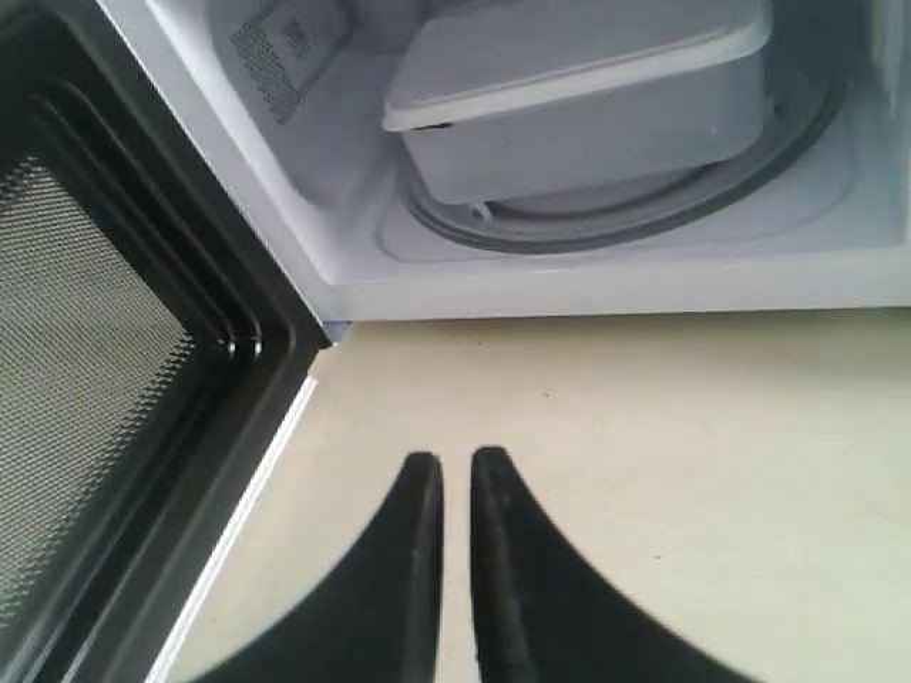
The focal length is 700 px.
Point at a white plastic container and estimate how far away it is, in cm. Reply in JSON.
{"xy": [520, 98], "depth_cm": 32.2}
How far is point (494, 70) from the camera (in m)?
0.344
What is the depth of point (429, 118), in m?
0.340
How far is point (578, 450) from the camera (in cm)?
33.2
